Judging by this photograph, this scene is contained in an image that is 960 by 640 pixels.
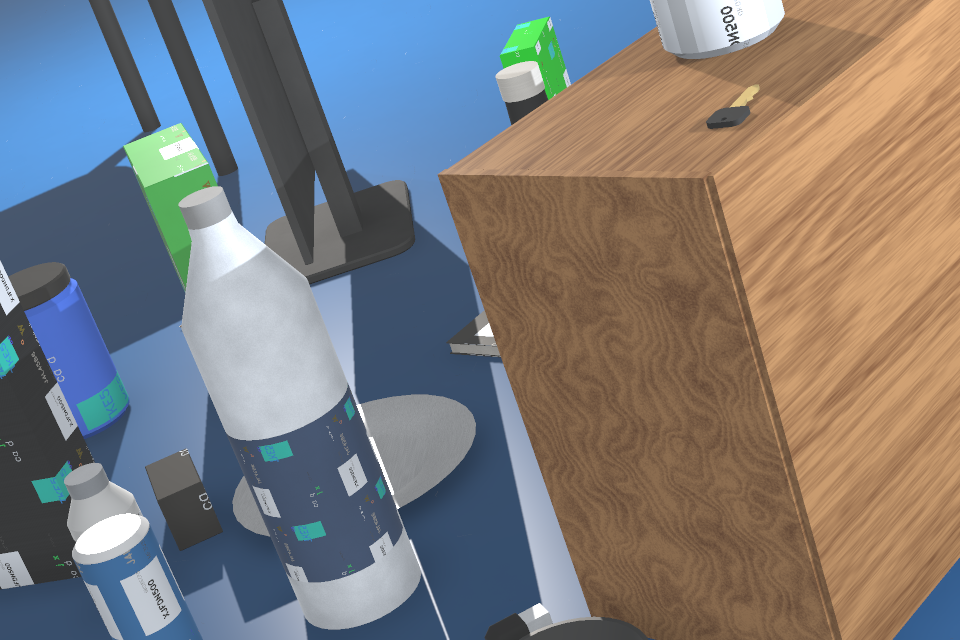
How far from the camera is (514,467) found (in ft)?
4.296

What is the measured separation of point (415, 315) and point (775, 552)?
0.735 metres

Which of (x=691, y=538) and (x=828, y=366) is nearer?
(x=828, y=366)

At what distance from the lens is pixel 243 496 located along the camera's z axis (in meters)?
1.376

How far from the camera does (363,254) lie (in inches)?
70.68

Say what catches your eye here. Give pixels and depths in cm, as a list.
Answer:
- box (183, 499): 134.4 cm
- plug (519, 624): 108.8 cm

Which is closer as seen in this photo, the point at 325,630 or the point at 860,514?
the point at 860,514

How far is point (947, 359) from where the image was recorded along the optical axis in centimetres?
101.2

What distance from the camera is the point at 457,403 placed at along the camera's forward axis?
140.3 centimetres

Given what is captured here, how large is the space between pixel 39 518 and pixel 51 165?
1.325 metres

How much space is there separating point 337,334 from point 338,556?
51.7 centimetres

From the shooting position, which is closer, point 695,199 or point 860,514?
point 695,199

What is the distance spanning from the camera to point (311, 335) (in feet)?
3.657

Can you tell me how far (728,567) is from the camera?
978 millimetres

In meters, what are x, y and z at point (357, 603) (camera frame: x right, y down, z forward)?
(-0.083, 0.193, 1.172)

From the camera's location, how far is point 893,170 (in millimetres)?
955

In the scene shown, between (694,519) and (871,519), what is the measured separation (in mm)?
98

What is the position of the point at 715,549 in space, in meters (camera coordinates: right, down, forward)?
(0.134, 0.130, 0.978)
